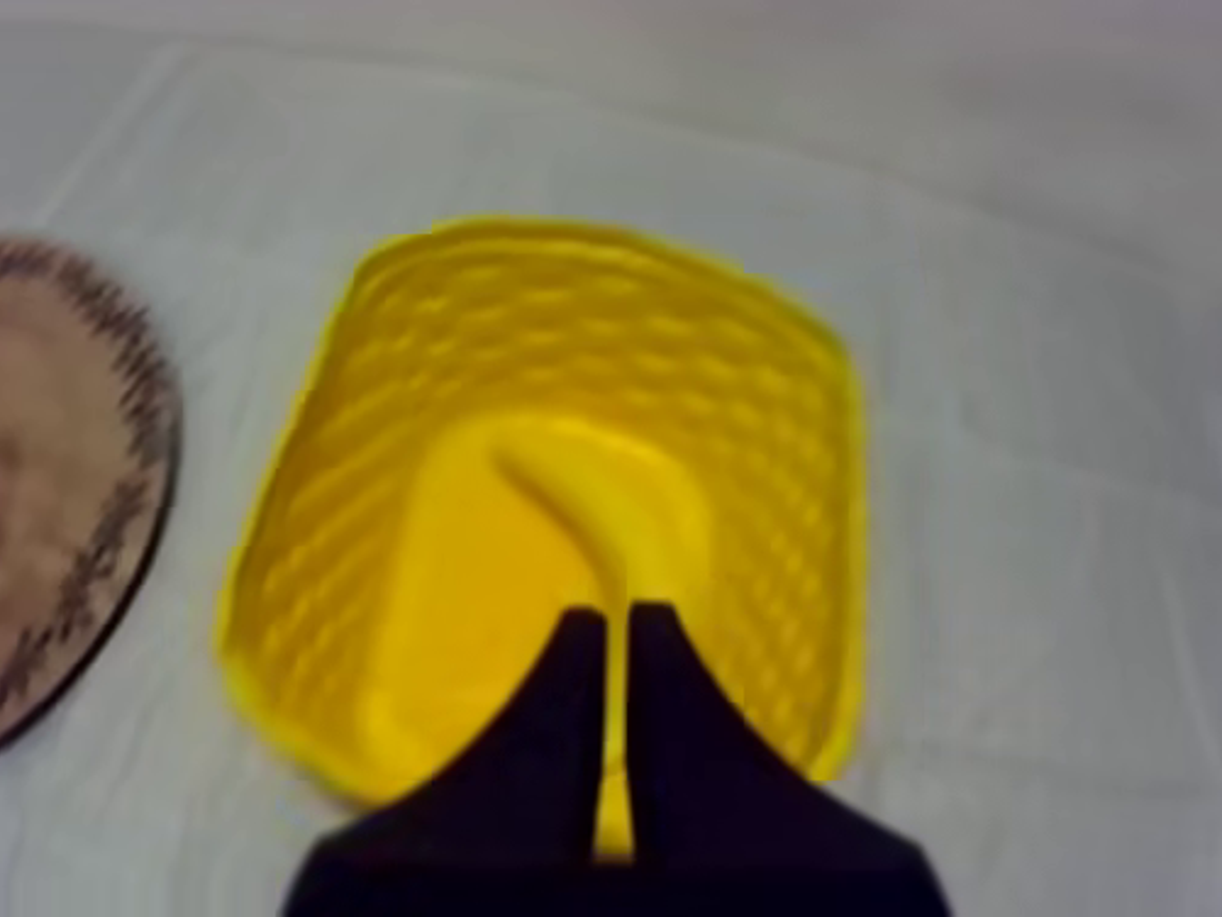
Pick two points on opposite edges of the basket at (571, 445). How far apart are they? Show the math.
Physical span ≈ 17.7 cm
Opposite edges: (274, 470), (861, 593)
Span in the image = √((861 − 274)² + (593 − 470)²) = 600 px
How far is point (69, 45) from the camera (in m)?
0.52
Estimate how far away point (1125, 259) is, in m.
0.57
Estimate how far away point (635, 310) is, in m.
0.36
